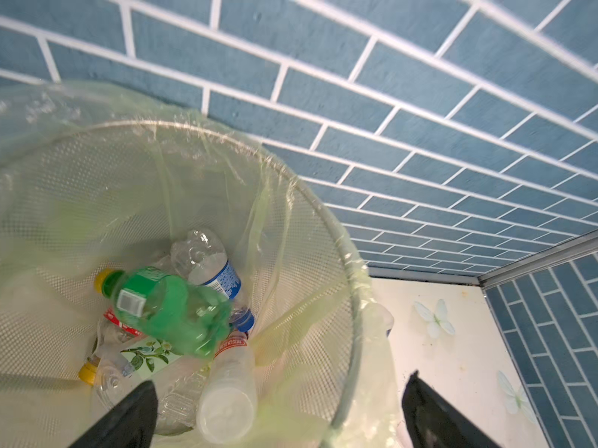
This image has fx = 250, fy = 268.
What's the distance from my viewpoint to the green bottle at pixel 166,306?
24 centimeters
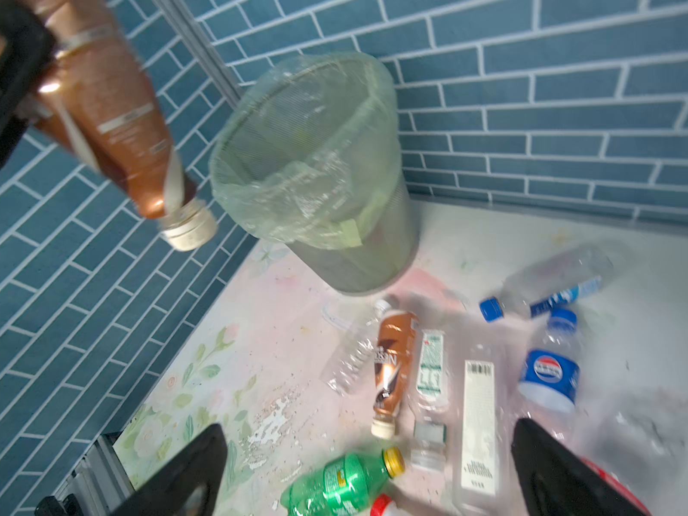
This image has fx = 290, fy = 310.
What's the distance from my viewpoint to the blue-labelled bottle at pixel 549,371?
31 centimeters
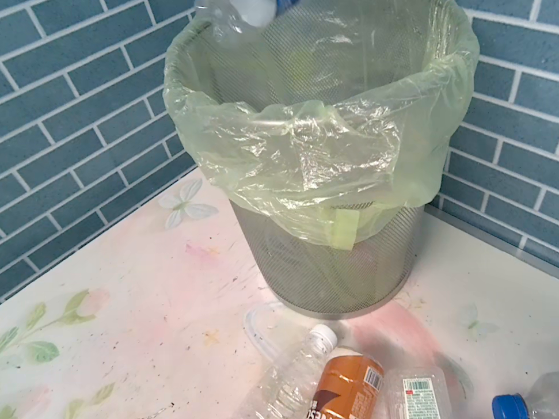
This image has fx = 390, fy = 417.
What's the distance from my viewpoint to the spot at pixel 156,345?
50 centimeters
